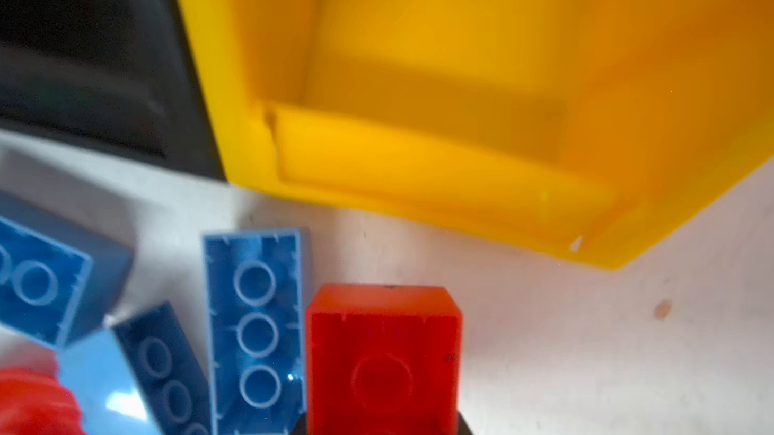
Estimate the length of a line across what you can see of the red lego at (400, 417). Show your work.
Physical size ~ 3.0 cm
Edge pixels: (308, 416), (457, 418)
Size in pixels = sqrt((457 - 308)**2 + (418 - 416)**2) = 149 px
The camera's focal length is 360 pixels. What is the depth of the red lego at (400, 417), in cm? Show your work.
Distance = focal length * physical size / size in pixels = 360 * 3.0 / 149 = 7.2 cm
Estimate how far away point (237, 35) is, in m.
0.071
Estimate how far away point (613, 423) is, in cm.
14.0
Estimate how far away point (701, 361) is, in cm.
13.9
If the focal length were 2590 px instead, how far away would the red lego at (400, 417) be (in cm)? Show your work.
Distance = focal length * physical size / size in pixels = 2590 * 3.0 / 149 = 52.1 cm
